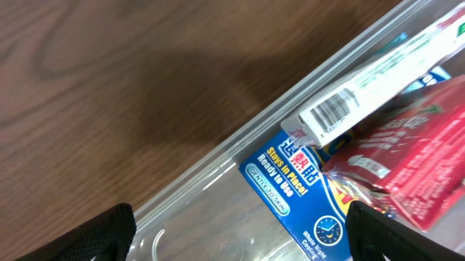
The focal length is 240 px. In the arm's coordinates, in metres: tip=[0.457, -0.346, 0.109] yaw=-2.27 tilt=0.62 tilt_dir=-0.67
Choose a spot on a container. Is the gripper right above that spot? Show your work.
Container: pixel (207, 220)
Going straight down, the gripper lands at: (234, 190)
Gap right in the image ≈ -0.023 m
Gap up in the image ≈ -0.026 m
Image right, in the arm's axes = (cos(yaw), sin(yaw)) = (cos(-2.27), sin(-2.27)) = (-0.644, -0.765)
Image up, in the arm's axes = (-sin(yaw), cos(yaw)) = (0.765, -0.644)
Move = gap right * image right + gap up * image up = -0.023 * (-0.644, -0.765) + (-0.026) * (0.765, -0.644) = (-0.005, 0.034) m
Goal = tip + move = (0.457, -0.346) + (-0.005, 0.034) = (0.452, -0.312) m
Distance to move = sqrt((-0.005)^2 + 0.034^2) = 0.034 m
Lined up (within 0.02 m)? 0.034 >= 0.02, so no
